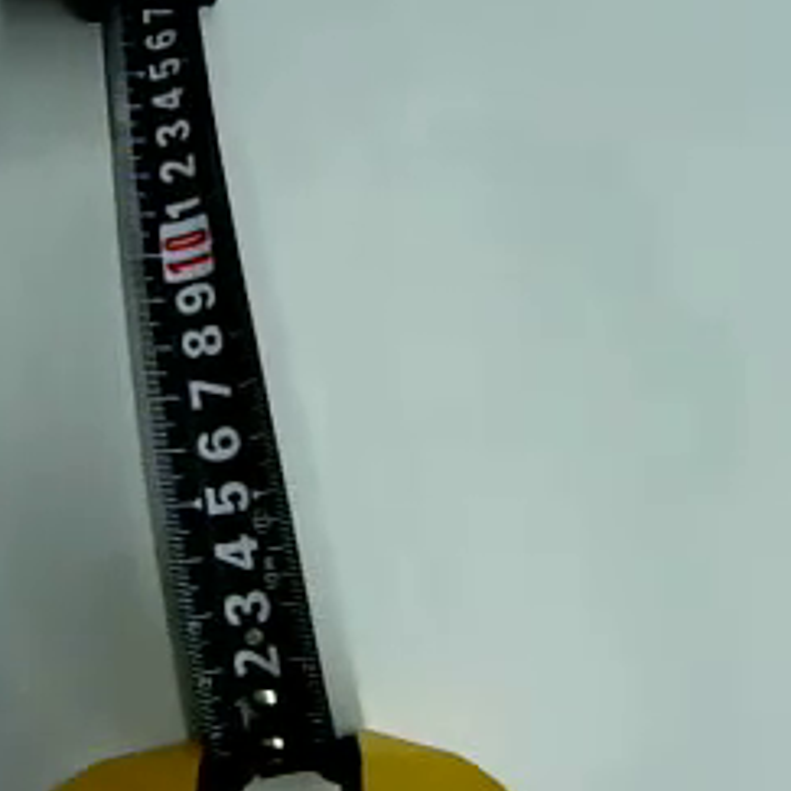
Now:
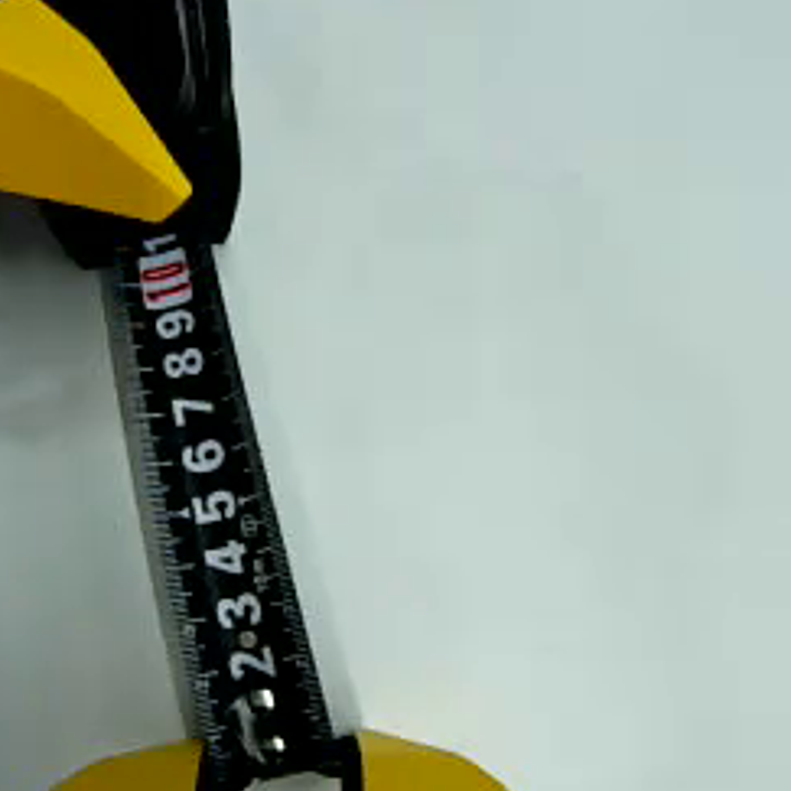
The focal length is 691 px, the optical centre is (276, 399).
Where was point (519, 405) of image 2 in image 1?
[468, 137]
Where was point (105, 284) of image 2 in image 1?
[106, 43]
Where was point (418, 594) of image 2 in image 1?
[363, 282]
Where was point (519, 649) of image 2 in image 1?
[463, 348]
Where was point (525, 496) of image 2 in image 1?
[472, 212]
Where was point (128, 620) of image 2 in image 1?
[88, 291]
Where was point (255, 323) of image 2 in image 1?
[231, 57]
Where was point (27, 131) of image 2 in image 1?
out of view
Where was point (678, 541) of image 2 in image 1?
[627, 281]
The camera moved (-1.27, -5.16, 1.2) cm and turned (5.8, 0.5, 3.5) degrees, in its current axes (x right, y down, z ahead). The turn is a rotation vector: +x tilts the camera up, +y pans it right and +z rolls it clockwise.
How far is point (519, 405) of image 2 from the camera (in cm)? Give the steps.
In image 1: (468, 137)
Lens distortion: too large to triangulate
Estimated depth ≈ 14.9 cm
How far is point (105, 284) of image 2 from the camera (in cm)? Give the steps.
In image 1: (106, 43)
Lens distortion: too large to triangulate
Estimated depth ≈ 15.5 cm
